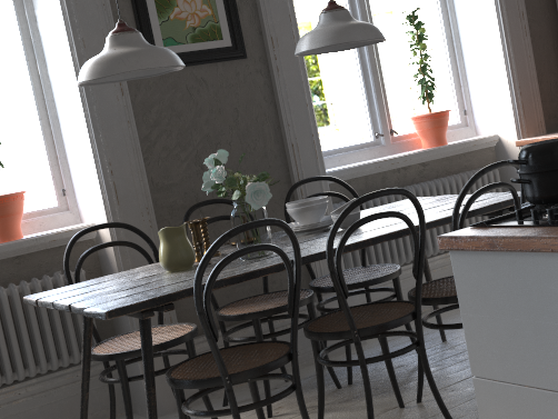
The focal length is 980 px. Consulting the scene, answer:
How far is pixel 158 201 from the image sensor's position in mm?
4636

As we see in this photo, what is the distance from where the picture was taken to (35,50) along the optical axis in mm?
4767

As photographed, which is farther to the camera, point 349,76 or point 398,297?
point 349,76

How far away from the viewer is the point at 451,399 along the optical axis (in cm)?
385

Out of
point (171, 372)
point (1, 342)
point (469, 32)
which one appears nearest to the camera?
point (171, 372)

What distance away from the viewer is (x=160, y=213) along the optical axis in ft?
15.2

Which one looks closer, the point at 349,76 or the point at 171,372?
the point at 171,372

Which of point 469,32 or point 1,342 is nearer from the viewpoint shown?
point 1,342

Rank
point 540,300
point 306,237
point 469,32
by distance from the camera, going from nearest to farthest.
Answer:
point 540,300, point 306,237, point 469,32

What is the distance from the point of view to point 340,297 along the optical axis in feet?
11.0

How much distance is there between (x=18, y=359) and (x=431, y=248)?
2.30 meters

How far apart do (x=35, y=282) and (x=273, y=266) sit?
1515mm

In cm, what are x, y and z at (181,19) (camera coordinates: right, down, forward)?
(-45, -89, 470)

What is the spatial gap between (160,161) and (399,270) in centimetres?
121

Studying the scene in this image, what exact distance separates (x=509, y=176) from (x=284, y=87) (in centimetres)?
168

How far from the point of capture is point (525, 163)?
89.9 inches

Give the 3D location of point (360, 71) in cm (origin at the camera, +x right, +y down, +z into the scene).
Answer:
(47, -79, 566)

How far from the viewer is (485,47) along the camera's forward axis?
5.79m

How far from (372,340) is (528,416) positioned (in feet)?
9.56

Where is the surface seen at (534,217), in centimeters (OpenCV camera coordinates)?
(60, 2, 226)

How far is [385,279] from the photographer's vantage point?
14.4 ft

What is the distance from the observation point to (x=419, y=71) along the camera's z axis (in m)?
5.77

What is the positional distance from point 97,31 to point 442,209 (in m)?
1.73
